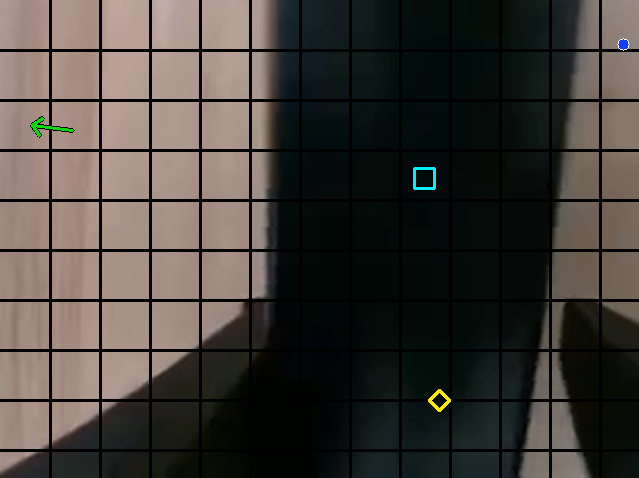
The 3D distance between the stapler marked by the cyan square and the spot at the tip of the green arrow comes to 79 mm.
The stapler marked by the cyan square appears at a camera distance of 79 mm.
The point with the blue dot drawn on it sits 110 mm from the camera.
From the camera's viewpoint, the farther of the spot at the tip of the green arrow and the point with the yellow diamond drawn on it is the spot at the tip of the green arrow.
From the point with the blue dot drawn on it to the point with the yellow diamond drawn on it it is 61 mm.
